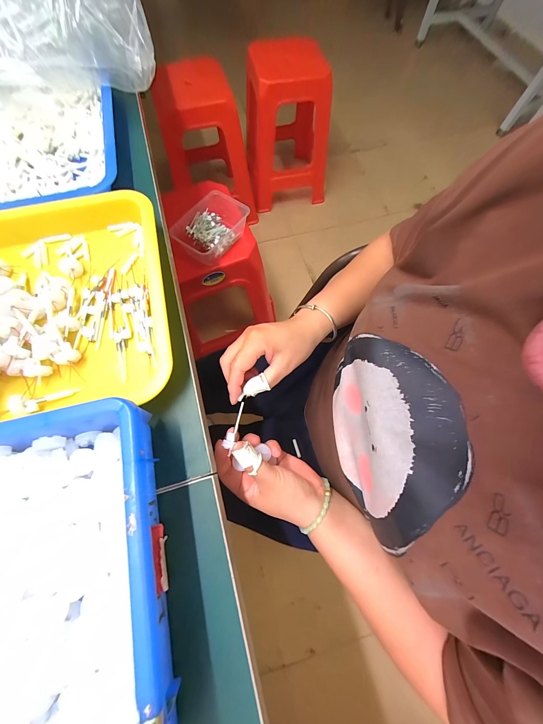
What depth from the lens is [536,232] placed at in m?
0.17

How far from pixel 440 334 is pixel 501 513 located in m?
0.13

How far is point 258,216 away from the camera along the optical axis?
1.22 metres

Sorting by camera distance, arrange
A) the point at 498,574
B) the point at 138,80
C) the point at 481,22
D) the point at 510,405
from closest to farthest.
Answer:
1. the point at 498,574
2. the point at 510,405
3. the point at 138,80
4. the point at 481,22

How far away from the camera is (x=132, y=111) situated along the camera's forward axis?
407mm

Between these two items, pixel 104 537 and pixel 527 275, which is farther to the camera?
pixel 104 537

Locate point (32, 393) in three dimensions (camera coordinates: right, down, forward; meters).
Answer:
(-0.231, 0.031, 0.249)

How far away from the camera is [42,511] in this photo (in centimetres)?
20.3

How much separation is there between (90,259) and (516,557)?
454 millimetres

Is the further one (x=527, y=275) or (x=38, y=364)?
(x=38, y=364)

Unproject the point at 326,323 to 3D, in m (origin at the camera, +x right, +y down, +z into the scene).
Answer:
(0.070, -0.049, 0.324)

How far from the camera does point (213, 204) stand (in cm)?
62.3

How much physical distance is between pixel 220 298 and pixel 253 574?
936mm

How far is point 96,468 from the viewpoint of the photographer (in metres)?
0.21

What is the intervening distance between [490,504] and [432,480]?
3.3 centimetres

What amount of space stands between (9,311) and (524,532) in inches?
17.57

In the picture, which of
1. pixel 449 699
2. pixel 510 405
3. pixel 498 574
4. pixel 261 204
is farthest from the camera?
pixel 261 204

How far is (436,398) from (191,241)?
58.9 centimetres

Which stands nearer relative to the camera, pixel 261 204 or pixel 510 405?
pixel 510 405

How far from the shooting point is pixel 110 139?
336 millimetres

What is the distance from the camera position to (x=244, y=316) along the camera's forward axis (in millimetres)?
1086

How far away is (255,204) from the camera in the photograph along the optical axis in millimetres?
1260

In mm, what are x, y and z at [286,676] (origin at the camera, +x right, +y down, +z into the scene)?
(41, 854, 696)
